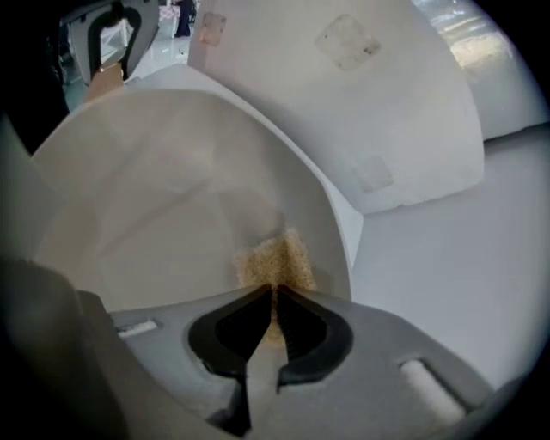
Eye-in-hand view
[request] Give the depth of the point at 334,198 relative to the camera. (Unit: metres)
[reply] 0.190 metres.
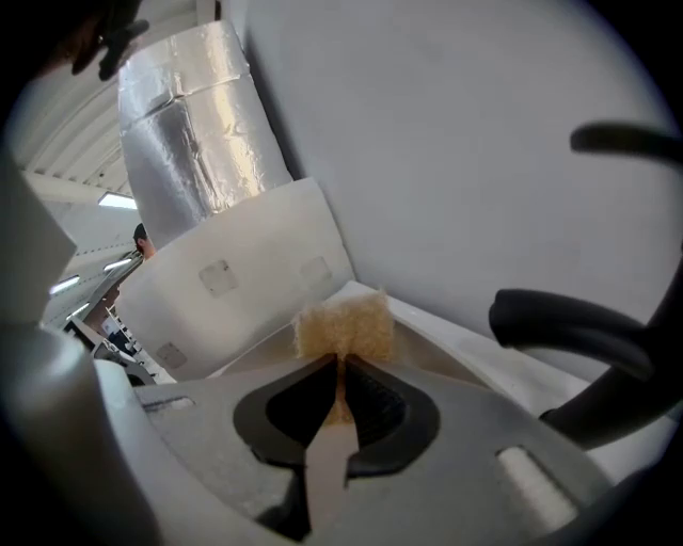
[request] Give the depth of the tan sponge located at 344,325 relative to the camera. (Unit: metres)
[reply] 0.112 metres.
